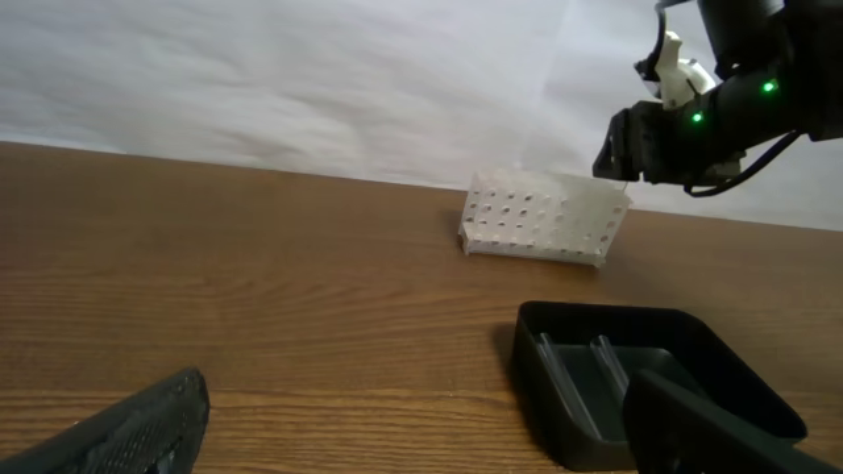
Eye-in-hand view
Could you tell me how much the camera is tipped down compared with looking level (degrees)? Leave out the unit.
29
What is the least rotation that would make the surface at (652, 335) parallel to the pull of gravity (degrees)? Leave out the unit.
7
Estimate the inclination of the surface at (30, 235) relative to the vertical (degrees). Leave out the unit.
90
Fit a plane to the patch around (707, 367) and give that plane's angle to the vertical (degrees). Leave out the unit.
7
